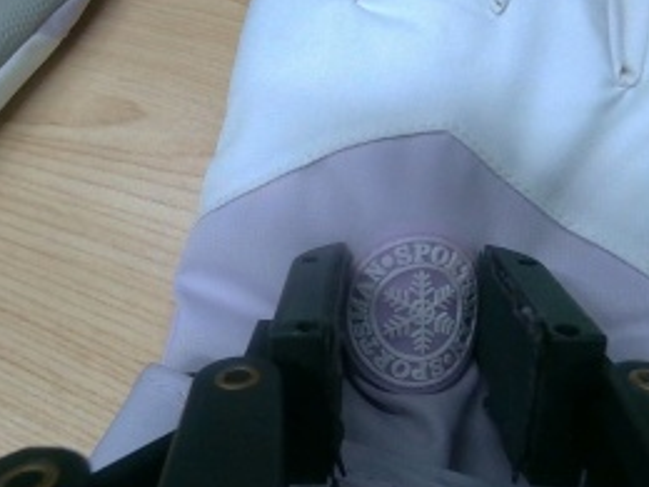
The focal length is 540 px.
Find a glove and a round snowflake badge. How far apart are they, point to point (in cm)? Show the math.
Glove: pixel (470, 108), depth ≈ 11.5 cm
Round snowflake badge: pixel (413, 298), depth ≈ 9.2 cm
Offset across the image ≈ 4.1 cm
Depth offset = 11.5 − 9.2 = 2.3 cm
Distance = √(offset across the image² + depth offset²) = √(4.1² + 2.3²) = 4.7 cm
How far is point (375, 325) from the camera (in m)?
0.092
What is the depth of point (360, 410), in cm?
9.2
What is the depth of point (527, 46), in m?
0.120
